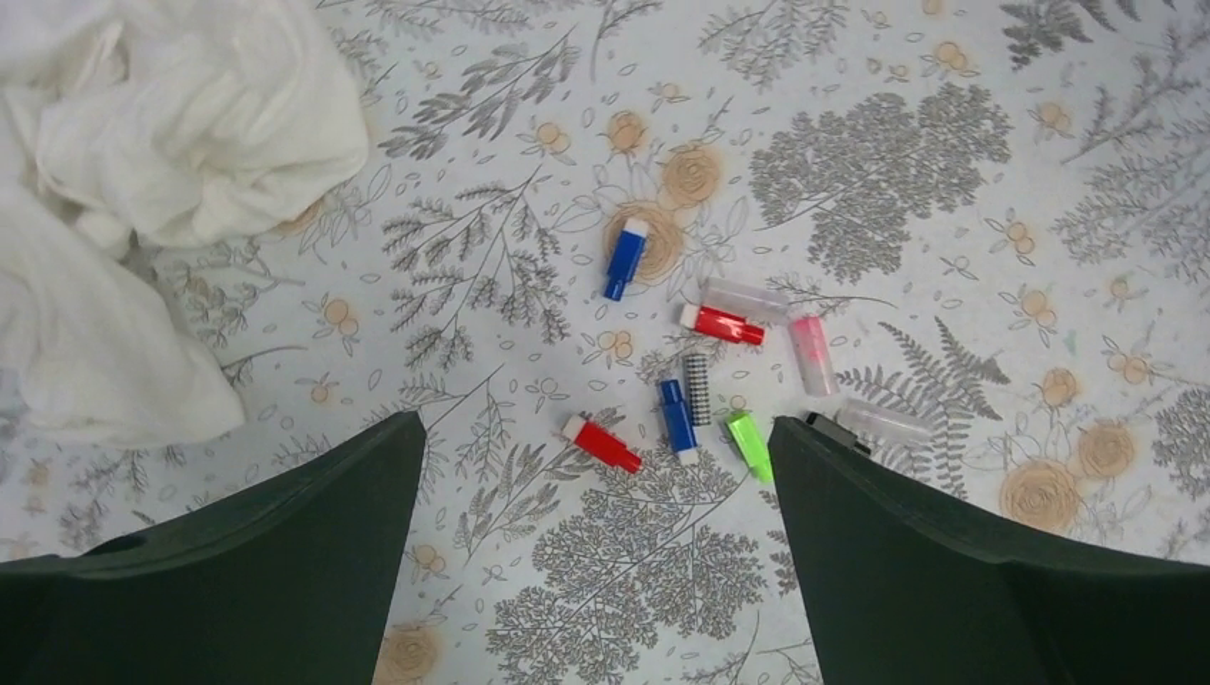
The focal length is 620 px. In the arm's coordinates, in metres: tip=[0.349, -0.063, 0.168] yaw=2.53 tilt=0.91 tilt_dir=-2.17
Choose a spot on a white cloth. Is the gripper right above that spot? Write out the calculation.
White cloth: at (183, 124)
Spot straight below the gripper: (606, 396)
Offset right in the picture ≈ -0.177 m
Offset up in the picture ≈ 0.114 m
Picture right, in the arm's axes = (cos(yaw), sin(yaw)) = (cos(2.53), sin(2.53)) = (-0.819, 0.574)
Picture up, in the arm's axes = (-sin(yaw), cos(yaw)) = (-0.574, -0.819)
Move = offset right × picture right + offset up × picture up = -0.177 × (-0.819, 0.574) + 0.114 × (-0.574, -0.819) = (0.080, -0.195) m
Target = tip + move = (0.349, -0.063) + (0.080, -0.195) = (0.429, -0.258) m
Distance to move = √(0.080² + (-0.195)²) = 0.211 m
Lined up (within 0.02 m)? 0.211 ≥ 0.02, so no
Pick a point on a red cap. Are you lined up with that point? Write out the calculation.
Red cap: at (585, 434)
Spot straight below the gripper: (606, 396)
Offset right in the picture ≈ -0.010 m
Offset up in the picture ≈ -0.018 m
Picture right, in the arm's axes = (cos(yaw), sin(yaw)) = (cos(2.53), sin(2.53)) = (-0.819, 0.574)
Picture up, in the arm's axes = (-sin(yaw), cos(yaw)) = (-0.574, -0.819)
Move = offset right × picture right + offset up × picture up = -0.010 × (-0.819, 0.574) + (-0.018) × (-0.574, -0.819) = (0.019, 0.009) m
Target = tip + move = (0.349, -0.063) + (0.019, 0.009) = (0.368, -0.054) m
Distance to move = √(0.019² + 0.009²) = 0.021 m
Lined up (within 0.02 m)? 0.021 ≥ 0.02, so no
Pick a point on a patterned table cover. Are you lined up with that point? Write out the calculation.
Patterned table cover: at (922, 160)
Spot straight below the gripper: (606, 396)
Offset right in the picture ≈ 0.158 m
Offset up in the picture ≈ 0.118 m
Picture right, in the arm's axes = (cos(yaw), sin(yaw)) = (cos(2.53), sin(2.53)) = (-0.819, 0.574)
Picture up, in the arm's axes = (-sin(yaw), cos(yaw)) = (-0.574, -0.819)
Move = offset right × picture right + offset up × picture up = 0.158 × (-0.819, 0.574) + 0.118 × (-0.574, -0.819) = (-0.197, -0.006) m
Target = tip + move = (0.349, -0.063) + (-0.197, -0.006) = (0.152, -0.069) m
Distance to move = √((-0.197)² + (-0.006)²) = 0.197 m
Lined up (within 0.02 m)? 0.197 ≥ 0.02, so no
